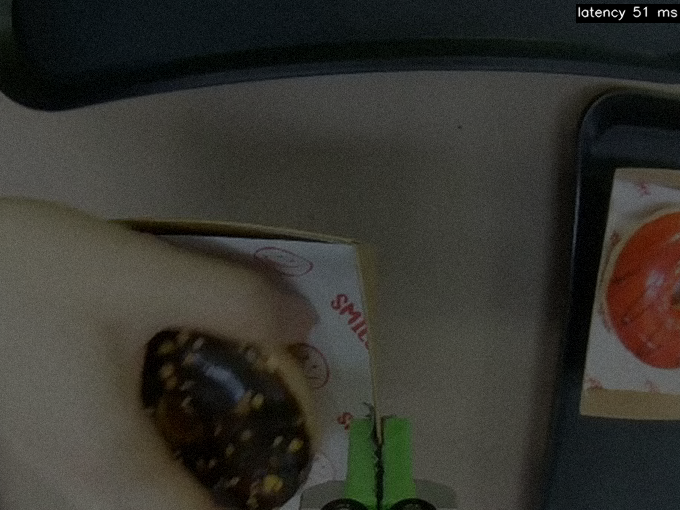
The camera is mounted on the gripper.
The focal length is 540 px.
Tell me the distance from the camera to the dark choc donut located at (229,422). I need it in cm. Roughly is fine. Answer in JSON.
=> {"estimate_cm": 16}
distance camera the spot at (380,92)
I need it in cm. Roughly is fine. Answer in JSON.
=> {"estimate_cm": 30}
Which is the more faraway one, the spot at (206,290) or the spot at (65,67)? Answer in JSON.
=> {"estimate": "spot at (65,67)"}
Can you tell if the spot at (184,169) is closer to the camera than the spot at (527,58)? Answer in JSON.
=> {"estimate": false}
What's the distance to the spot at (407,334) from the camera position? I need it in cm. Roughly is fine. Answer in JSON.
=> {"estimate_cm": 33}
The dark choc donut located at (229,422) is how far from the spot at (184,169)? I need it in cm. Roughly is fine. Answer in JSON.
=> {"estimate_cm": 21}
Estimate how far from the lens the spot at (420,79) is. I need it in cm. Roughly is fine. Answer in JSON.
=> {"estimate_cm": 30}
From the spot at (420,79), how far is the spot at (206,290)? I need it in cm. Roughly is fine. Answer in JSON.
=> {"estimate_cm": 20}
